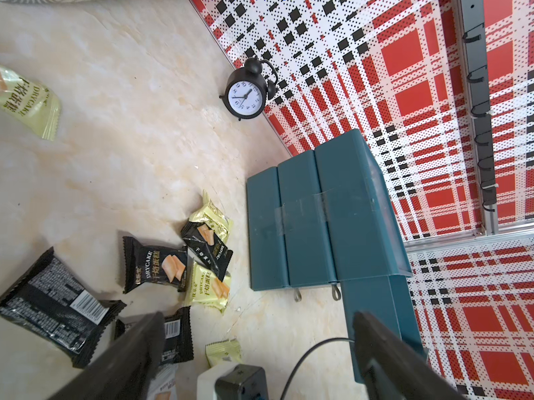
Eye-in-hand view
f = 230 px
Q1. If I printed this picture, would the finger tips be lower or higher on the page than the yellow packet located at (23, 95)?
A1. lower

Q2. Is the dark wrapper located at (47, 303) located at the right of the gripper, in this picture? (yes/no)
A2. no

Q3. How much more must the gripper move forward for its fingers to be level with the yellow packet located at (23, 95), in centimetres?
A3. 14.5 centimetres

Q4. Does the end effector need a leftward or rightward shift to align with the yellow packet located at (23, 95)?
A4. left

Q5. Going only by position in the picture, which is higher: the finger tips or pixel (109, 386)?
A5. the finger tips

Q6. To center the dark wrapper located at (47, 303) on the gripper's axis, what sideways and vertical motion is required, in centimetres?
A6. 16.2 centimetres to the left and 5.9 centimetres down

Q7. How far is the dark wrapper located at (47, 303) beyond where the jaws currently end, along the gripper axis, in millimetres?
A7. 59 millimetres

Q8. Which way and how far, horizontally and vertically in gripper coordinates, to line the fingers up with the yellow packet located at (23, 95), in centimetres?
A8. 19.8 centimetres to the left and 7.5 centimetres up

